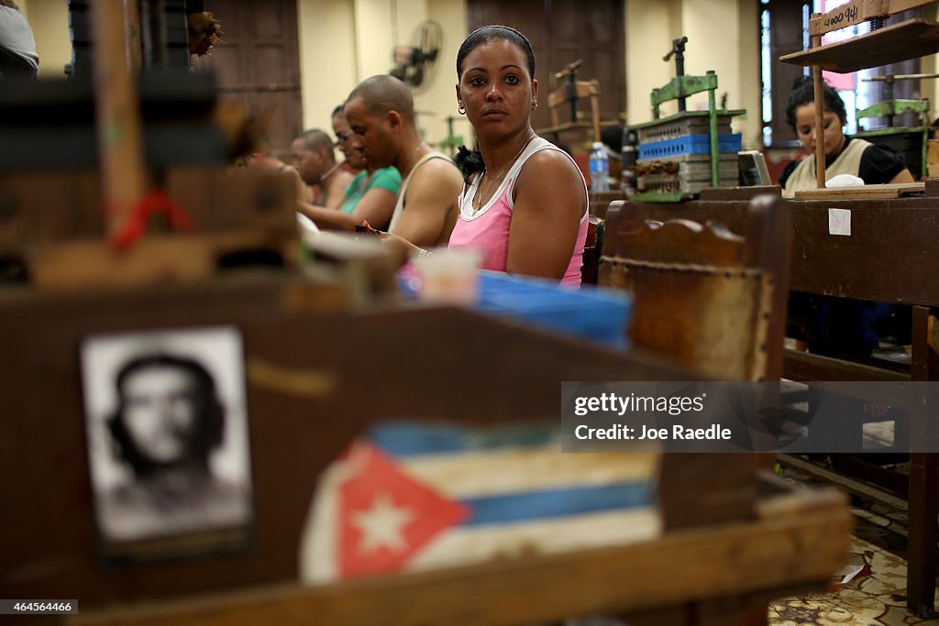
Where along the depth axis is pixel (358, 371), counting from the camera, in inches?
approximately 40.9 in
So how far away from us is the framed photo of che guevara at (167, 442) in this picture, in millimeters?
approximately 1034 mm
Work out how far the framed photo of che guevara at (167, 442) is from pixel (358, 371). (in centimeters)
approximately 16.5 cm
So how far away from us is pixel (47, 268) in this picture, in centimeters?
approximately 101.5 cm
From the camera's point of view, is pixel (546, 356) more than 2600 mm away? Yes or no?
no
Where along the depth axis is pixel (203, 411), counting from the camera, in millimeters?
approximately 1030 mm
